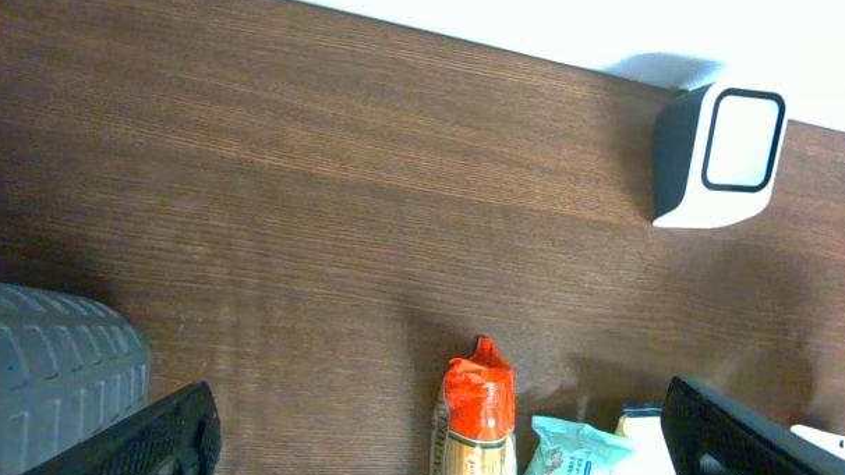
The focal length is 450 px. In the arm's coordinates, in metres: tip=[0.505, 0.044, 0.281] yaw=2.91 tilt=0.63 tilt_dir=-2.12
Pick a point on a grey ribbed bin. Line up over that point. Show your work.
Grey ribbed bin: pixel (71, 350)
Where the gripper would land: (364, 331)
Offset right in the image ≈ -0.156 m
Offset up in the image ≈ -0.003 m
Image right, in the arm's axes = (cos(yaw), sin(yaw)) = (cos(2.91), sin(2.91)) = (-0.973, 0.230)
Image up, in the arm's axes = (-sin(yaw), cos(yaw)) = (-0.230, -0.973)
Move = offset right × image right + offset up × image up = -0.156 × (-0.973, 0.230) + (-0.003) × (-0.230, -0.973) = (0.152, -0.033) m
New position = tip + move = (0.505, 0.044) + (0.152, -0.033) = (0.657, 0.011) m
Length of the move = √(0.152² + (-0.033)²) = 0.156 m
Lined up before the move (within 0.02 m)? 0.156 ≥ 0.02, so no
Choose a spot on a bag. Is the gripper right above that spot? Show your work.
Bag: pixel (474, 417)
Where the gripper would land: (364, 331)
Offset right in the image ≈ 0.079 m
Offset up in the image ≈ -0.060 m
Image right, in the arm's axes = (cos(yaw), sin(yaw)) = (cos(2.91), sin(2.91)) = (-0.973, 0.230)
Image up, in the arm's axes = (-sin(yaw), cos(yaw)) = (-0.230, -0.973)
Move = offset right × image right + offset up × image up = 0.079 × (-0.973, 0.230) + (-0.060) × (-0.230, -0.973) = (-0.063, 0.077) m
New position = tip + move = (0.505, 0.044) + (-0.063, 0.077) = (0.442, 0.121) m
Length of the move = √((-0.063)² + 0.077²) = 0.099 m
Lined up (within 0.02 m)? 0.099 ≥ 0.02, so no
